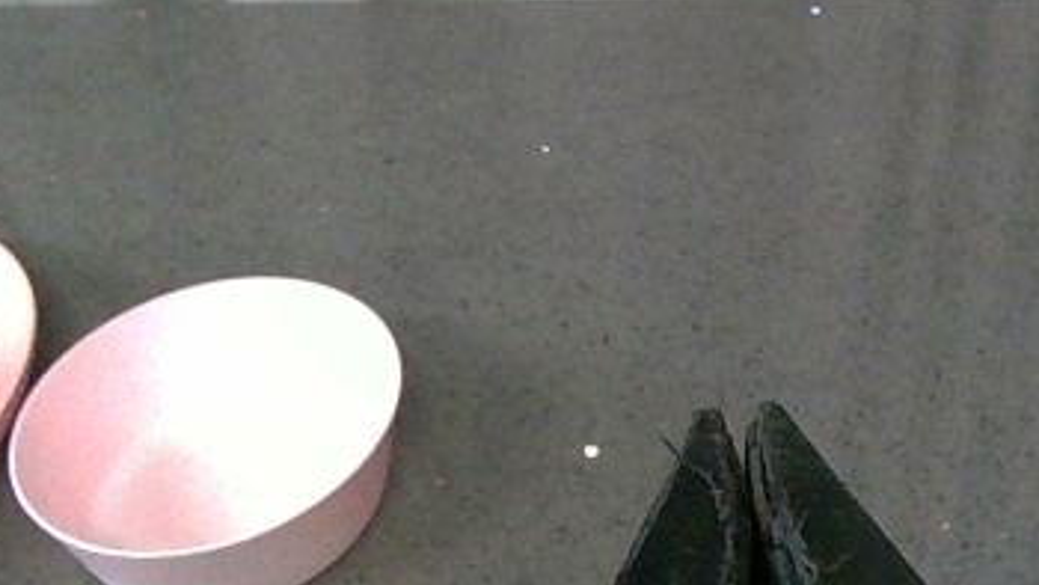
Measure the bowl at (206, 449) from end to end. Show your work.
True size ≈ 12.0 cm
Edges: (95, 575), (345, 294)
Size in pixels = √((345 - 95)² + (575 - 294)²) = 376 px
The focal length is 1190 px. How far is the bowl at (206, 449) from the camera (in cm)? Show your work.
Distance from the camera = focal length × true size / size in pixels = 1190 × 12.0 / 376 = 38.0 cm
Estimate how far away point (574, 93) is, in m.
0.638
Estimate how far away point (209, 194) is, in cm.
55.7
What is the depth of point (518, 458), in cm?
41.3
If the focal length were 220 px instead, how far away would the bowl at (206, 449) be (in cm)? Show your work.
Distance from the camera = focal length × true size / size in pixels = 220 × 12.0 / 376 = 7.0 cm
